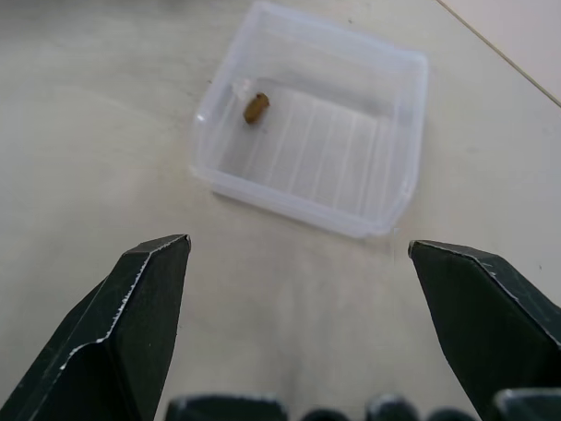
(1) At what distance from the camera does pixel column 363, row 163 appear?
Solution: Its depth is about 22.5 centimeters.
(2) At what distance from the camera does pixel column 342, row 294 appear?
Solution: Its depth is about 17.8 centimeters.
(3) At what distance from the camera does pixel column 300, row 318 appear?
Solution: Its depth is about 16.8 centimeters.
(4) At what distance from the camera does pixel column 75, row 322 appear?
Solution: Its depth is about 6.0 centimeters.
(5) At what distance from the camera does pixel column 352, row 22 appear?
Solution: Its depth is about 29.5 centimeters.
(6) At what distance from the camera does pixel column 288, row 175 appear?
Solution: Its depth is about 20.7 centimeters.
